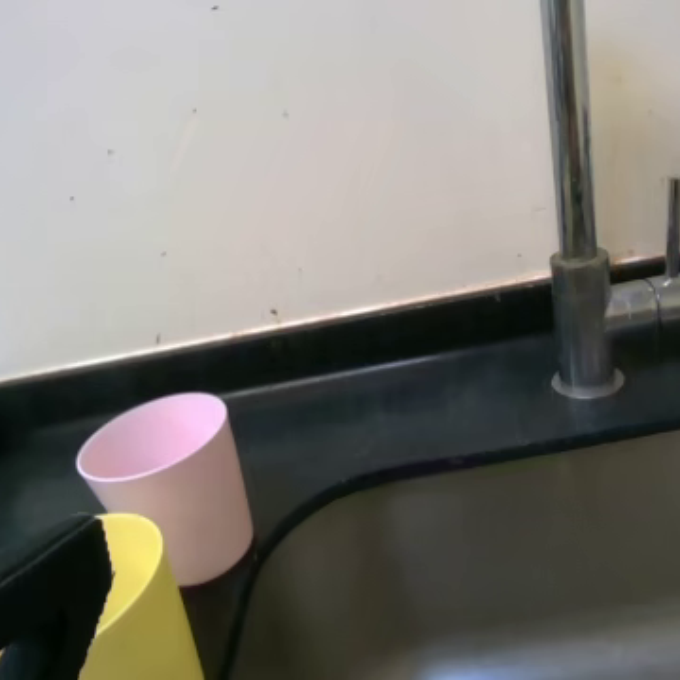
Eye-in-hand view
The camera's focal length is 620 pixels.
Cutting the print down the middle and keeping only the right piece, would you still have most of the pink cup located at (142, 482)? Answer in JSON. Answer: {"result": "no"}
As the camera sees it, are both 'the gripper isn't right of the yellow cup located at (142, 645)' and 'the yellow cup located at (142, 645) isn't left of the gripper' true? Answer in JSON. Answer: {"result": "no"}
